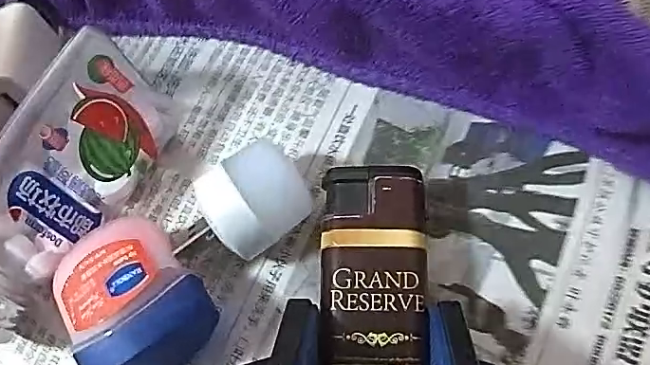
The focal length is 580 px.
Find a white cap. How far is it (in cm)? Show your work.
Position in the image: (253, 209)
Endpoints: (211, 228), (297, 168)
Span in pixels = √((297 - 211)² + (228 - 168)²) = 105 px
Actual span ≈ 2.4 cm
Depth = focal length × actual span / span in pixels = 580 × 2.4 / 105 = 13.3 cm
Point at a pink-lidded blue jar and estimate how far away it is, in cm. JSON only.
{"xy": [130, 303], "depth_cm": 11.9}
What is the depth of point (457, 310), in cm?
11.5
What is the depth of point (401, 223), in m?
0.12
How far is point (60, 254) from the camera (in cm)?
13.0
